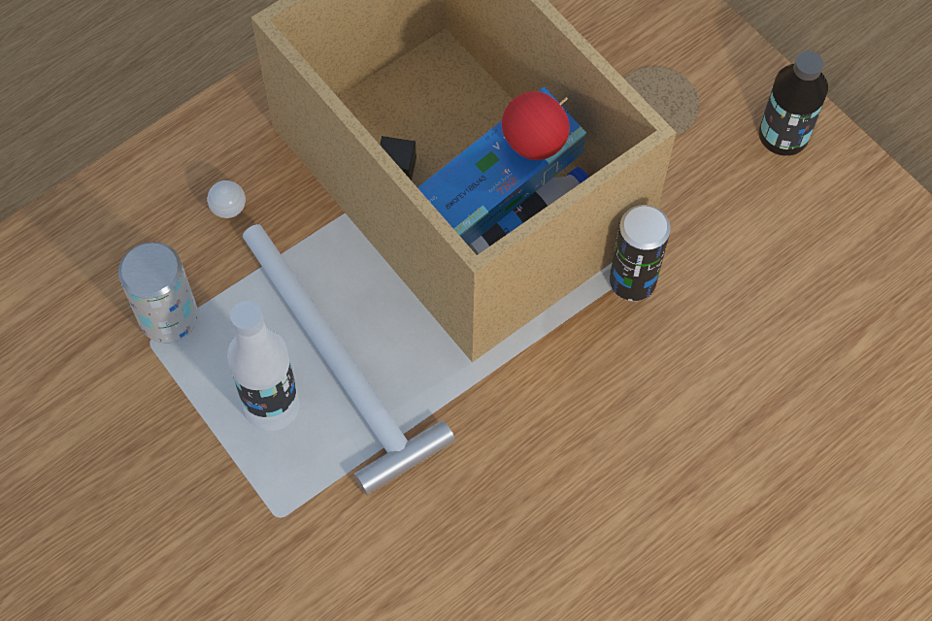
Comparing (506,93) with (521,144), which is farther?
(506,93)

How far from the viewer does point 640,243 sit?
164.3cm

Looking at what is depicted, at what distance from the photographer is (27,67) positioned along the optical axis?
266.9 cm

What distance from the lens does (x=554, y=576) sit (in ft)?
5.34

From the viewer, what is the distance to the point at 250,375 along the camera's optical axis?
5.133 feet

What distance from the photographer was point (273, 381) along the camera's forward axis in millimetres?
1583

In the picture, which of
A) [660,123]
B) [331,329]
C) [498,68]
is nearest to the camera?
[660,123]

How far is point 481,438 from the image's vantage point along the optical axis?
1.69 metres

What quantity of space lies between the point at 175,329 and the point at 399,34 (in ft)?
1.45

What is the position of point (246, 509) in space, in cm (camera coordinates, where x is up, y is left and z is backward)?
(-21.0, 23.1, -165.8)

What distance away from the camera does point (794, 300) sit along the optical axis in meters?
1.76

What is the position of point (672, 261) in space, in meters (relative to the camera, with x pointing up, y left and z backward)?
(0.055, -0.233, -1.785)

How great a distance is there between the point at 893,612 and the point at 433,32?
852 millimetres

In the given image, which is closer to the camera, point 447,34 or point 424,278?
point 424,278

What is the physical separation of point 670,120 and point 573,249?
0.923 ft

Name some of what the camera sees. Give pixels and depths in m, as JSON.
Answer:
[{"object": "bottle", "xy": [794, 105], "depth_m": 1.751}, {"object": "hammer", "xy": [349, 375], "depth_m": 1.696}]

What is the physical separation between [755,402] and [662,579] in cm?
22.7

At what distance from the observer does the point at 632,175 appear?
1611 mm
